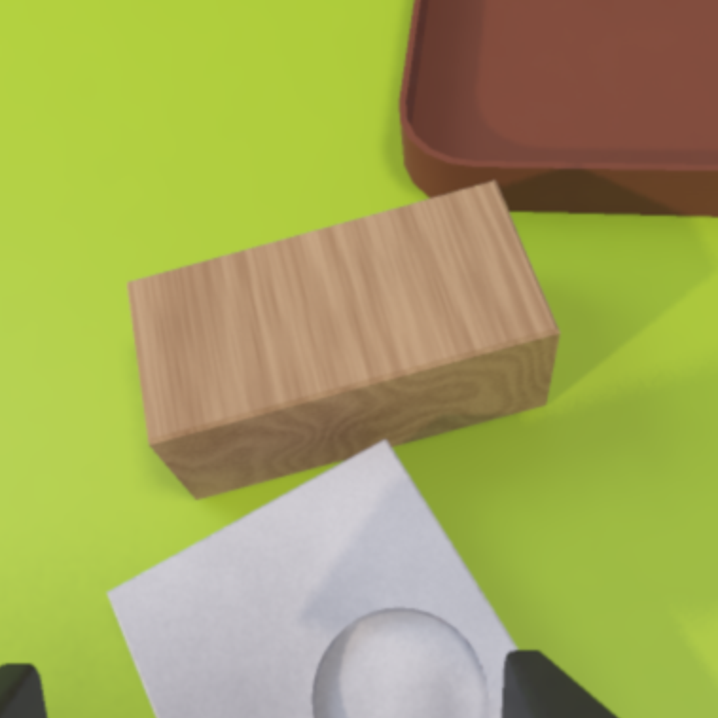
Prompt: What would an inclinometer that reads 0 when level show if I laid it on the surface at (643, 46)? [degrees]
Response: About 0 deg.

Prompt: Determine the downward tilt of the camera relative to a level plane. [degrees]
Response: About 60 deg.

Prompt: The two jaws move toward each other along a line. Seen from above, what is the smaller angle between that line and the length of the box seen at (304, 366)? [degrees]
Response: About 12 deg.

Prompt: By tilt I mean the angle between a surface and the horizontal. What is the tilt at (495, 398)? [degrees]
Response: About 90 deg.

